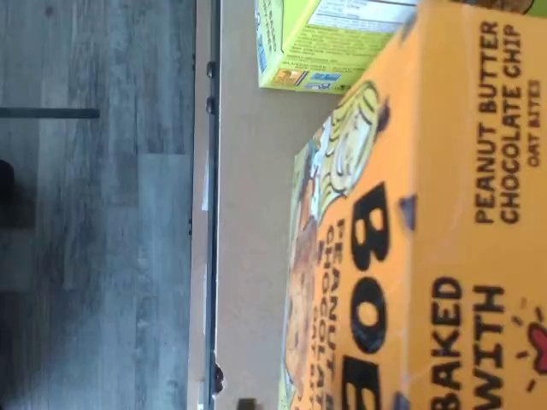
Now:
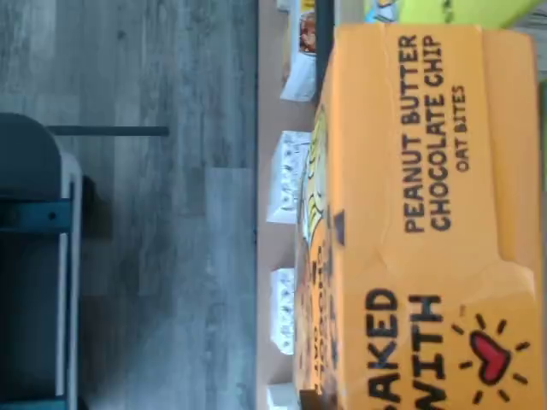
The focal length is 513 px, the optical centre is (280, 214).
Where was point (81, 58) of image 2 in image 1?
[5, 34]
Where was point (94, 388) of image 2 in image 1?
[14, 387]
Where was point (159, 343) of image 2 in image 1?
[85, 340]
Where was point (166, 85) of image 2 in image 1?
[97, 65]
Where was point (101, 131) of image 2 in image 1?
[24, 112]
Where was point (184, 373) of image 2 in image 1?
[112, 371]
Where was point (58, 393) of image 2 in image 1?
out of view
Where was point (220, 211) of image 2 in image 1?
[155, 199]
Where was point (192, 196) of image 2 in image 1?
[124, 183]
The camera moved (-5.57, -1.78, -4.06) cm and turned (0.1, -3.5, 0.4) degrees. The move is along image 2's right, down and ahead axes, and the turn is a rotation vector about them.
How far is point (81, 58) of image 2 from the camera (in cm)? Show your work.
Match in image 1: (5, 34)
Lens distortion: small
With the camera's turn undone = (5, 34) rotated by (-0.1, 3.5, -0.4) degrees = (43, 42)
Parallax in x = 43 − 81 = -38 px
Pixels from centre = 43 − 280 = -237 px
Depth = (focal length × move right − pixels from centre × move ahead) ÷ parallax = (513 × (-5.57) − (-237) × (-4.06)) ÷ (-38) = (-2857.41 − 962.22) ÷ (-38) = -3819.63 ÷ (-38) = 100.5 cm
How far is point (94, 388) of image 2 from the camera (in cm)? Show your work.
Match in image 1: (14, 387)
Lens distortion: small
With the camera's turn undone = (14, 387) rotated by (-0.1, 3.5, -0.4) degrees = (54, 385)
Parallax in x = 54 − 94 = -40 px
Pixels from centre = 54 − 280 = -226 px
Depth = (focal length × move right − pixels from centre × move ahead) ÷ parallax = (513 × (-5.57) − (-226) × (-4.06)) ÷ (-40) = (-2857.41 − 917.56) ÷ (-40) = -3774.97 ÷ (-40) = 94.4 cm
